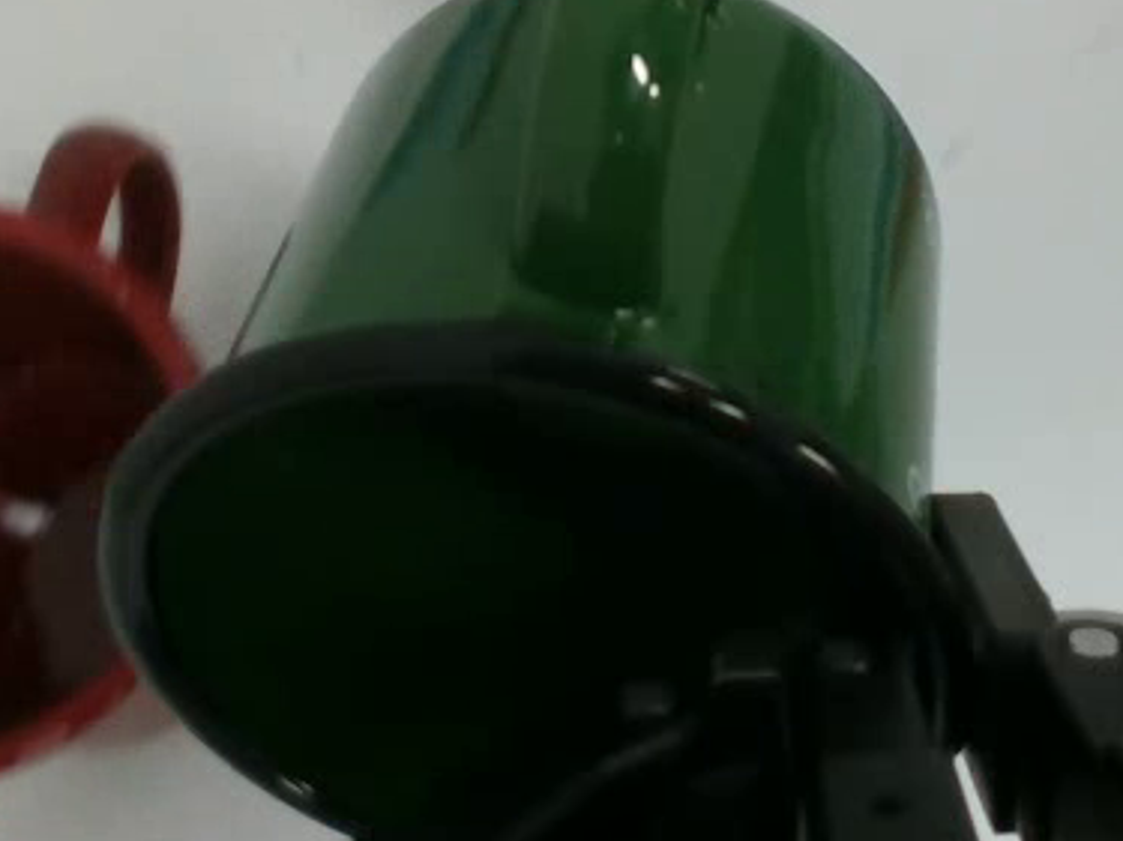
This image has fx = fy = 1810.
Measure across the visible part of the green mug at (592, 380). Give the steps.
True size ≈ 10.4 cm
Edges: (161, 690), (915, 149)
Apparent size = √((915 − 161)² + (690 − 149)²) = 928 px
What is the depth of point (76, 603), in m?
0.372
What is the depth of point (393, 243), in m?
0.166
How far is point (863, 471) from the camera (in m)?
0.158
